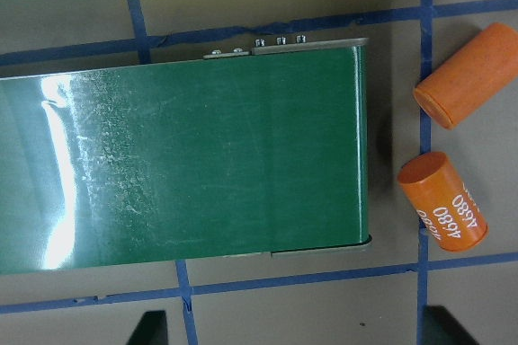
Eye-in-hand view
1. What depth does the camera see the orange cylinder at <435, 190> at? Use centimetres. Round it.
About 35 cm
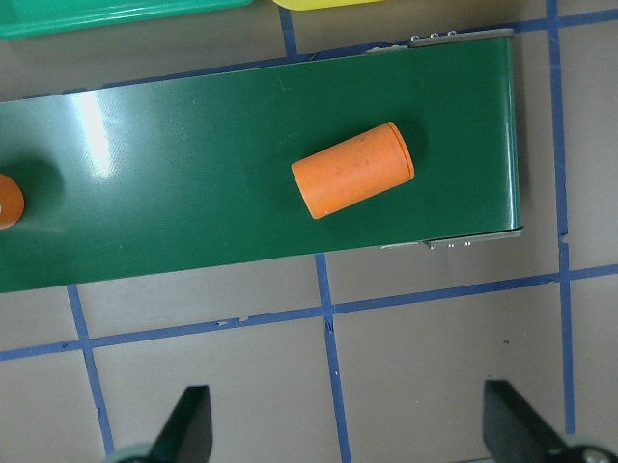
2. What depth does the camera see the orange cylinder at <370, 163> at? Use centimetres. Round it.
About 33 cm
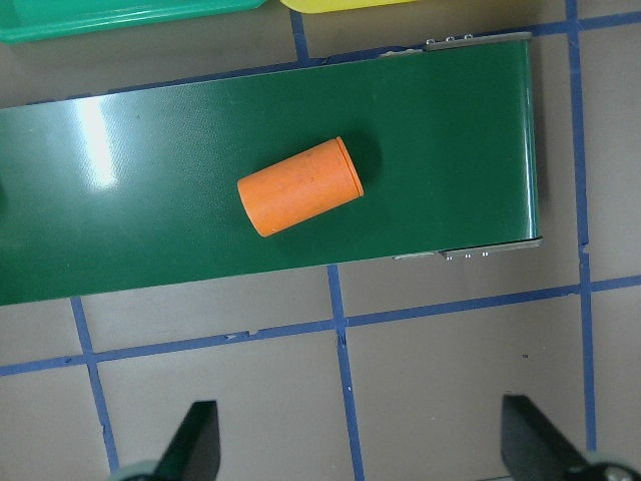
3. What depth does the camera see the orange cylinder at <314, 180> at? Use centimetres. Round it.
About 33 cm
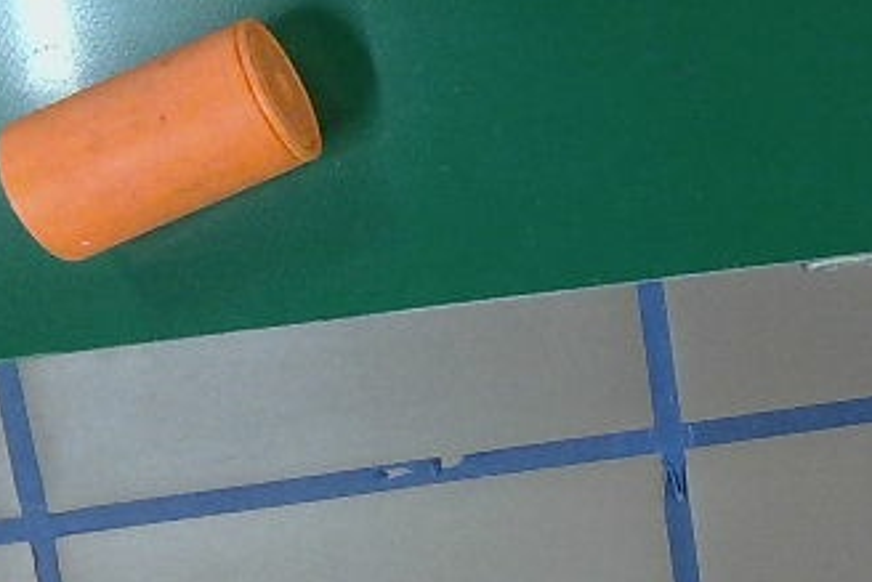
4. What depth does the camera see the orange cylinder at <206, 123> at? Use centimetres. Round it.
About 36 cm
